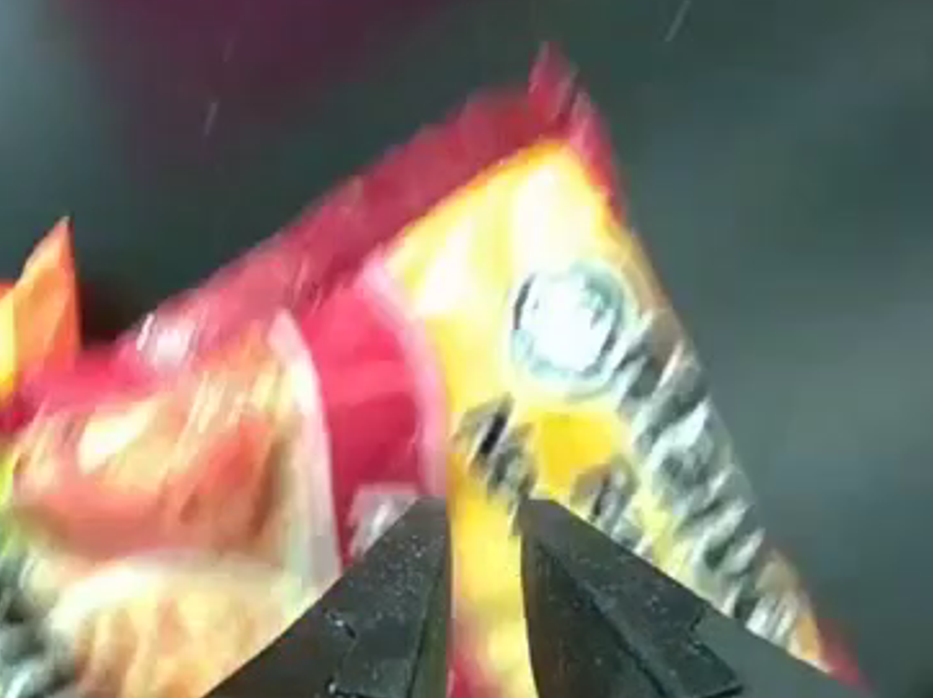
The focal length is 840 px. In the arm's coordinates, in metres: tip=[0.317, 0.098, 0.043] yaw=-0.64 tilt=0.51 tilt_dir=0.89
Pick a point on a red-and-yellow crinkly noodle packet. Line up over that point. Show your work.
Red-and-yellow crinkly noodle packet: at (614, 433)
Spot straight below the gripper: (484, 533)
Gap right in the picture ~ 0.018 m
Gap up in the picture ~ 0.014 m
Picture right, in the arm's axes = (cos(yaw), sin(yaw)) = (cos(-0.64), sin(-0.64)) = (0.802, -0.597)
Picture up, in the arm's axes = (-sin(yaw), cos(yaw)) = (0.597, 0.802)
Move = gap right * picture right + gap up * picture up = 0.018 * (0.802, -0.597) + 0.014 * (0.597, 0.802) = (0.023, 0.000) m
Target = tip + move = (0.317, 0.098) + (0.023, 0.000) = (0.340, 0.098) m
Length of the move = sqrt(0.023**2 + 0.000**2) = 0.023 m
Lined up to begin with (within 0.02 m)? 0.023 >= 0.02, so no
